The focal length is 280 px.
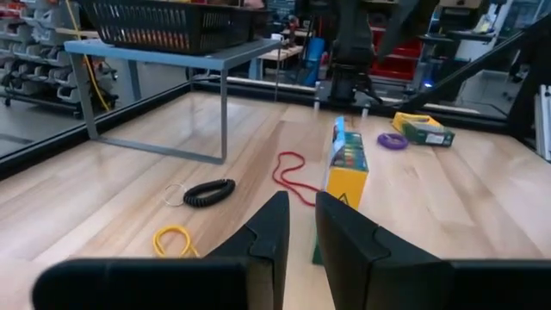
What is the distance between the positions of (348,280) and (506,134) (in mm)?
693

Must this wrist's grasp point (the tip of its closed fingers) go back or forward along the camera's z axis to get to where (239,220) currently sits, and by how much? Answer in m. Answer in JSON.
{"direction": "forward", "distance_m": 0.172}

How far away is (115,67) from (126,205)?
3.461m

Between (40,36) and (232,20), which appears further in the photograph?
(40,36)

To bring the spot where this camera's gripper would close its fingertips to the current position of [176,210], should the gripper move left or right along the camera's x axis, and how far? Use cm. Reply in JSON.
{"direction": "left", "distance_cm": 11.5}

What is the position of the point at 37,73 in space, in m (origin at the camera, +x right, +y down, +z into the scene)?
(-2.057, -0.718, 2.361)

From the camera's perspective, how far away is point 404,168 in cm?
41.2

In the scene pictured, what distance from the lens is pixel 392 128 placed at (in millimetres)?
555

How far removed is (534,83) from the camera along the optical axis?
530 mm

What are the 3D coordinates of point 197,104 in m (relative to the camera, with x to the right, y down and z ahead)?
(-0.171, -0.113, 0.594)

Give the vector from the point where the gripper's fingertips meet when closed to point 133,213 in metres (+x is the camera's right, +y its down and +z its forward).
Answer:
(-0.156, 0.037, 0.170)

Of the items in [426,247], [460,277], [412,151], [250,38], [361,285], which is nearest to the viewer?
[460,277]

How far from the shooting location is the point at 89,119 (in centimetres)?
40.2

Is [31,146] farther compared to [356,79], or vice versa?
[356,79]

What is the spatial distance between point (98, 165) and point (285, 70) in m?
2.283

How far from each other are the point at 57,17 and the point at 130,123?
241.5 cm

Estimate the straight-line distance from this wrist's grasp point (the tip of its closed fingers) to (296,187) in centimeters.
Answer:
23.6

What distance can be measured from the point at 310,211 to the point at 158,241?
0.504ft

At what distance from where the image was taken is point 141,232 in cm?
25.6

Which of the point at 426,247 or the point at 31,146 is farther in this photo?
the point at 31,146

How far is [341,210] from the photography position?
3.39 inches

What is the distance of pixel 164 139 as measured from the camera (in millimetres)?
433

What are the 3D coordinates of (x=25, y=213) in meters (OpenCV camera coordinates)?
(-0.243, 0.054, 0.265)

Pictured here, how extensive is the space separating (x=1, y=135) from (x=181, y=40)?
2.715 metres

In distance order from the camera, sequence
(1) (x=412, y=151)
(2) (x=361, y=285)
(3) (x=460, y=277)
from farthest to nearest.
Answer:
(1) (x=412, y=151) > (2) (x=361, y=285) > (3) (x=460, y=277)

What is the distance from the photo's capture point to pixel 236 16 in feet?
1.316

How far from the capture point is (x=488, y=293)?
3.6 cm
